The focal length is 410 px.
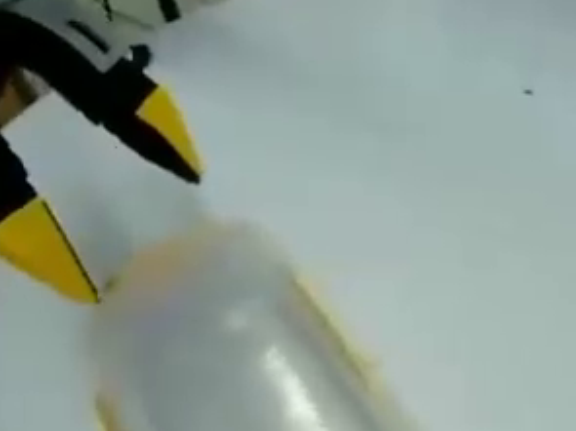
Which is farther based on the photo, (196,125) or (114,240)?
(196,125)

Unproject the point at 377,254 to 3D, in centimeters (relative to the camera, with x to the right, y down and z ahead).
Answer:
(5.9, 2.5, 26.9)

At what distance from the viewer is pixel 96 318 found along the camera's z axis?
0.901ft

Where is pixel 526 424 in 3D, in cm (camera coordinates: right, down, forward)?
(13.4, 11.0, 18.1)

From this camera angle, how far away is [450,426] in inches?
7.49

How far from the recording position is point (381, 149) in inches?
13.16

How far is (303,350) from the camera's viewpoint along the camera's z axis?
23.4 centimetres

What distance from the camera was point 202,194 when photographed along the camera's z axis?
0.332 metres

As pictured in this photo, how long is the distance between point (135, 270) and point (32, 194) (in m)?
0.168

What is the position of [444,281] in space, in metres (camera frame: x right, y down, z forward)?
(0.099, 0.040, 0.248)

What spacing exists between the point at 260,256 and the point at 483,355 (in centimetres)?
15.9

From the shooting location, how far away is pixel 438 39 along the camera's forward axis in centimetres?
45.5

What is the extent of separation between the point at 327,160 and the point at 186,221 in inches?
4.75

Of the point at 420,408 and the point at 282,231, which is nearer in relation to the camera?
the point at 420,408

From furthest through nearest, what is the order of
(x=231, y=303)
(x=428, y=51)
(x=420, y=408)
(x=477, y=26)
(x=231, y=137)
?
(x=477, y=26) > (x=428, y=51) > (x=231, y=137) > (x=231, y=303) > (x=420, y=408)

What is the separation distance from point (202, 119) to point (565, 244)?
33.9cm

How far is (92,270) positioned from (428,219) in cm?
25.9

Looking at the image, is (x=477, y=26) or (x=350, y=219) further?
(x=477, y=26)

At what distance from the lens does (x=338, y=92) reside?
1.301 ft

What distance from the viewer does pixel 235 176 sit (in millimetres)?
340

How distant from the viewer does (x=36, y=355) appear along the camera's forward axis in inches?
10.42

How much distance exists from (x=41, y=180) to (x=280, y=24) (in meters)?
0.359

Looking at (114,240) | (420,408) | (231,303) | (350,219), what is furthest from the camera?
(114,240)
